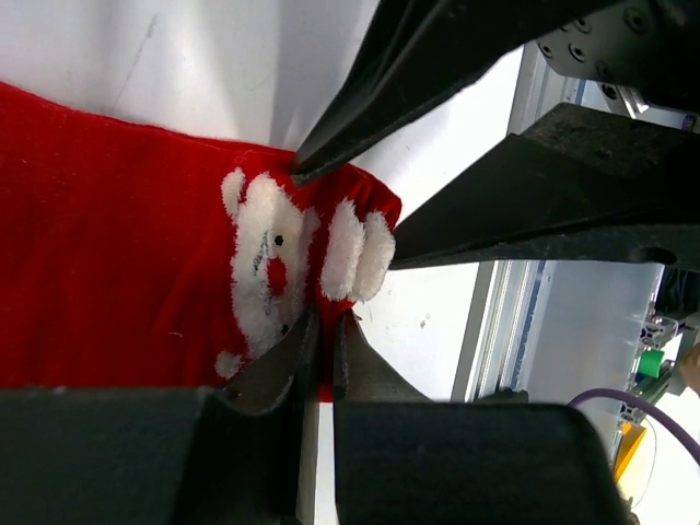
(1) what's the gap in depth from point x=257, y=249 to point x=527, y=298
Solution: 17.1 centimetres.
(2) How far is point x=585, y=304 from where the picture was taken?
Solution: 40.1 centimetres.
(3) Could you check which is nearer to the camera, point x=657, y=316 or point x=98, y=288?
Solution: Point x=98, y=288.
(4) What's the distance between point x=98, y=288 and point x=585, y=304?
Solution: 41.3 centimetres.
